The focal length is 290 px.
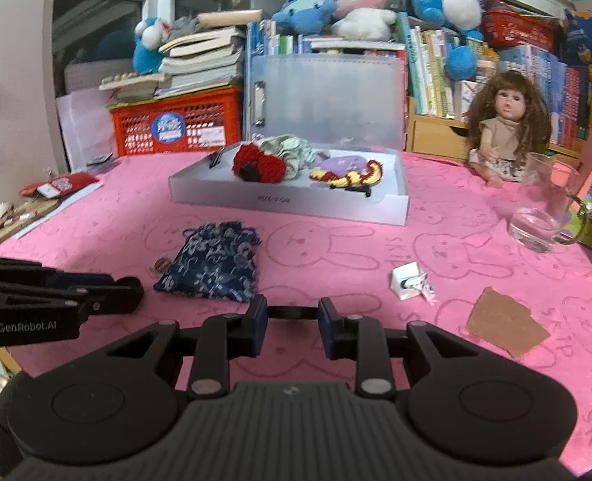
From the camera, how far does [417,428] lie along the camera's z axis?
4.3 centimetres

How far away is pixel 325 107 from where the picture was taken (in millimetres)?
566

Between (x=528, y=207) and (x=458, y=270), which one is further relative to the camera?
(x=528, y=207)

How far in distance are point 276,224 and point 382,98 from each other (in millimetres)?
406

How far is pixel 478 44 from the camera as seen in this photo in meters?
0.466

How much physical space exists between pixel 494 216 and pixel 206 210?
38.2 cm

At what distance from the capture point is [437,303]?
201 millimetres

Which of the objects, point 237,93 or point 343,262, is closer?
point 343,262

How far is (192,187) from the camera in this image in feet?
1.157

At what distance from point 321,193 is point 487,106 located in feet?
1.443

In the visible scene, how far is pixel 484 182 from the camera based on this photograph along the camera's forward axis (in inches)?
17.62

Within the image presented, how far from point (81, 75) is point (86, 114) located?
0.112 metres

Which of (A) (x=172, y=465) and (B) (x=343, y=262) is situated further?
(B) (x=343, y=262)

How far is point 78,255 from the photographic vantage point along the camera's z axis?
10.22 inches

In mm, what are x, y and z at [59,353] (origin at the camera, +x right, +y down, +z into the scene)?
(-178, 87, 153)

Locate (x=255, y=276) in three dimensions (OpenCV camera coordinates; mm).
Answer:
(-31, 28, 222)

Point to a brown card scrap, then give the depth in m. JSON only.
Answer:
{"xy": [505, 322], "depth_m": 0.175}

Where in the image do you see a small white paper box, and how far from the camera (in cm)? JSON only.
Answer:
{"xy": [407, 285], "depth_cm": 19.8}

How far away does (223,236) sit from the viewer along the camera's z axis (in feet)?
0.759
